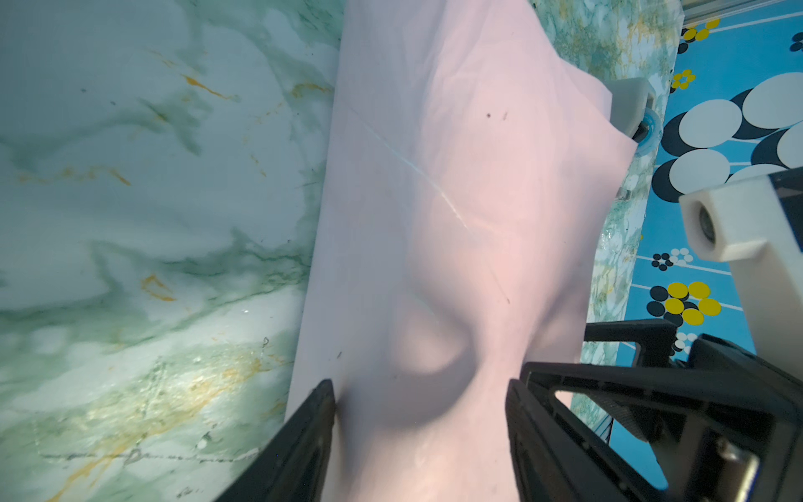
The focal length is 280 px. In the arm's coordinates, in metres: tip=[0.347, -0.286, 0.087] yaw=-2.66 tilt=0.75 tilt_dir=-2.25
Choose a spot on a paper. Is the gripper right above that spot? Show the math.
Paper: pixel (481, 157)
Going straight down, the gripper lands at: (326, 315)
Gap right in the image ≈ 0.028 m
Gap up in the image ≈ 0.073 m
Image right, in the arm's axes = (cos(yaw), sin(yaw)) = (cos(-2.66), sin(-2.66)) = (-0.886, -0.463)
Image up, in the arm's axes = (-sin(yaw), cos(yaw)) = (0.463, -0.886)
Move = gap right × image right + gap up × image up = 0.028 × (-0.886, -0.463) + 0.073 × (0.463, -0.886) = (0.009, -0.078) m
Goal = tip + move = (0.347, -0.286) + (0.009, -0.078) = (0.356, -0.364) m
Length of the move = √(0.009² + (-0.078)²) = 0.079 m
Lined up (within 0.02 m)? 0.079 ≥ 0.02, so no
